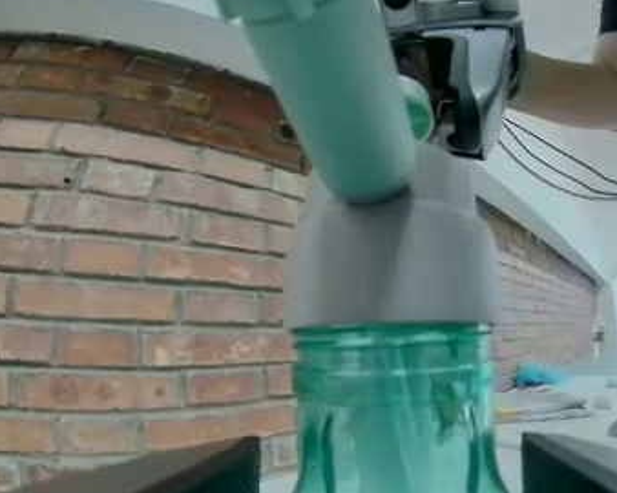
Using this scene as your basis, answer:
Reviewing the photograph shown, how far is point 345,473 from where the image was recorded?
4.8 cm

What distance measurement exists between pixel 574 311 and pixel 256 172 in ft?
6.711

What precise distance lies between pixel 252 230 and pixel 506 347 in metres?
0.875

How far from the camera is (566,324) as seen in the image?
1.122m

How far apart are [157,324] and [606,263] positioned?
11.022ft

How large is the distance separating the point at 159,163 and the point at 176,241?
0.132m

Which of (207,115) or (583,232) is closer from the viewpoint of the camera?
(207,115)

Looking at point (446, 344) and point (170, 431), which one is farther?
point (170, 431)

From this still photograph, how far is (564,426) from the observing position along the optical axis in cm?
31.5

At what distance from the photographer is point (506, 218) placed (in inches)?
37.33

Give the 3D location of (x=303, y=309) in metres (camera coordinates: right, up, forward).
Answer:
(-0.001, -0.014, 0.063)

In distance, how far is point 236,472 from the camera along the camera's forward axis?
6.2 centimetres

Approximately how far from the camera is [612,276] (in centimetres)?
178.6

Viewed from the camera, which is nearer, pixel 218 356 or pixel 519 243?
pixel 218 356

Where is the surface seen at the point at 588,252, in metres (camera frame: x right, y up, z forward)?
(1.850, 0.058, 1.257)

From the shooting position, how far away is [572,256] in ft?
3.887

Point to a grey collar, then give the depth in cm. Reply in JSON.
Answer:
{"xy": [386, 260], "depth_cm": 5.5}

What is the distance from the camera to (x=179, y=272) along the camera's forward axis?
1.350 feet
